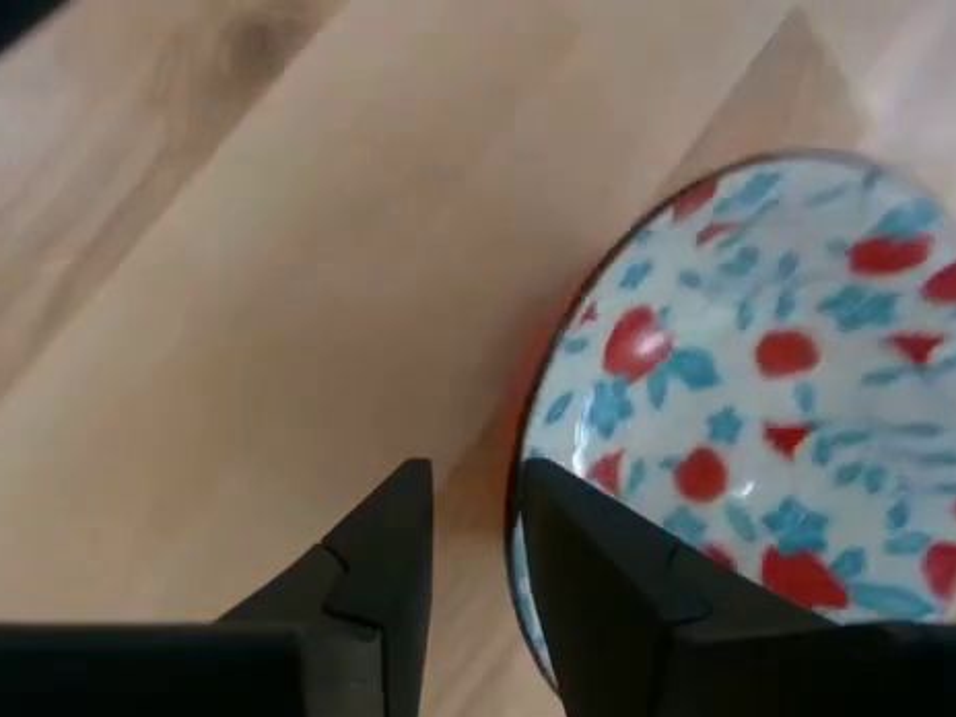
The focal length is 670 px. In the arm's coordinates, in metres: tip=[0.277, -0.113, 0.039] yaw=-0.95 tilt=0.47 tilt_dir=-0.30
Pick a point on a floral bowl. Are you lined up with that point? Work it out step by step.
Floral bowl: pixel (771, 394)
Spot straight below the gripper: (375, 442)
Offset right in the image ≈ 0.095 m
Offset up in the image ≈ 0.011 m
Image right, in the arm's axes = (cos(yaw), sin(yaw)) = (cos(-0.95), sin(-0.95)) = (0.582, -0.813)
Image up, in the arm's axes = (-sin(yaw), cos(yaw)) = (0.813, 0.582)
Move = offset right × image right + offset up × image up = 0.095 × (0.582, -0.813) + 0.011 × (0.813, 0.582) = (0.064, -0.071) m
Target = tip + move = (0.277, -0.113) + (0.064, -0.071) = (0.341, -0.184) m
Length of the move = √(0.064² + (-0.071)²) = 0.096 m
Lined up (within 0.02 m)? 0.096 ≥ 0.02, so no
